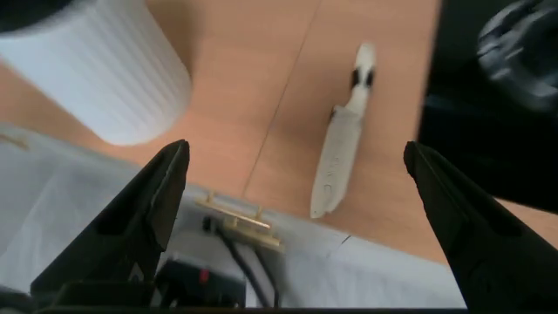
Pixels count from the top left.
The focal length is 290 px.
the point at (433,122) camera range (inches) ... 15.5
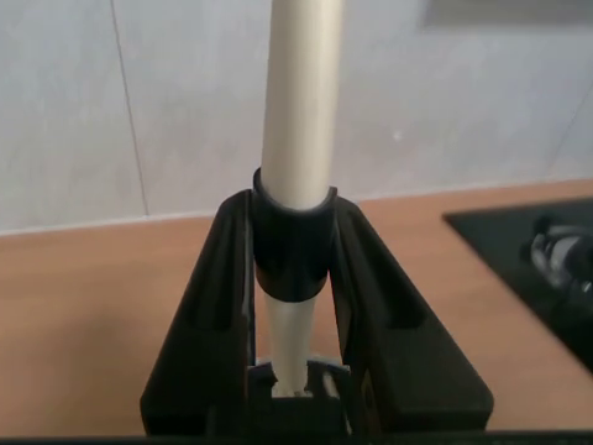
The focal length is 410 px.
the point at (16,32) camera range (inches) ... 18.7
